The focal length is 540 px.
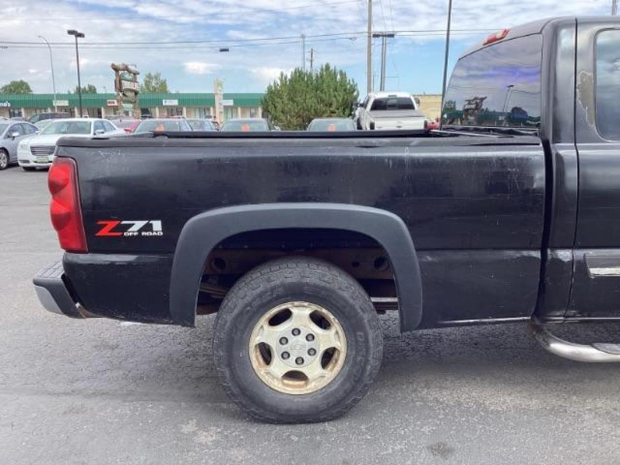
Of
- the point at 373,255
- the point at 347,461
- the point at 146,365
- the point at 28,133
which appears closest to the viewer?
the point at 347,461

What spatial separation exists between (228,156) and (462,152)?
3.82 feet

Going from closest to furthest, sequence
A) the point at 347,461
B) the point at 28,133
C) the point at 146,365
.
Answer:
1. the point at 347,461
2. the point at 146,365
3. the point at 28,133

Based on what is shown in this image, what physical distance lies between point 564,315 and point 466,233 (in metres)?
0.74

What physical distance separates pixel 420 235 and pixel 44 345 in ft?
9.92

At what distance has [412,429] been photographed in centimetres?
293

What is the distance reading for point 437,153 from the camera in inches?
106

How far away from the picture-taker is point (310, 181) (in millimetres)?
2703

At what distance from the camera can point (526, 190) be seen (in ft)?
8.86

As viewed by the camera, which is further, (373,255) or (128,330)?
(128,330)

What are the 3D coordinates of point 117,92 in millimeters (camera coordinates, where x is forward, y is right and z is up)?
(37719, -13426, 9788)

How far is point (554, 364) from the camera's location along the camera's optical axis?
3.70 metres

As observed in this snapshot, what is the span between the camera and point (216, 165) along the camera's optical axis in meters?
2.68

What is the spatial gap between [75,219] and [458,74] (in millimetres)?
3093

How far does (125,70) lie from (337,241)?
38336mm

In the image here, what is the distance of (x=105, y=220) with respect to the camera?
271 centimetres

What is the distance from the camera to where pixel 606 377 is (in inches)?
136

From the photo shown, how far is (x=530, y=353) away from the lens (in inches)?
153

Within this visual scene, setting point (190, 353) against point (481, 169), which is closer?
point (481, 169)

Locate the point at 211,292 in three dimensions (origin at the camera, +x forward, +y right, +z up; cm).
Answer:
(332, -60, -37)

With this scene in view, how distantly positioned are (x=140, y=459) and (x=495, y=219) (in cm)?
215

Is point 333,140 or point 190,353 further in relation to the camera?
point 190,353

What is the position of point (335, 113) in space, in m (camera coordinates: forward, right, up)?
(28.86, 1.35, 6.36)
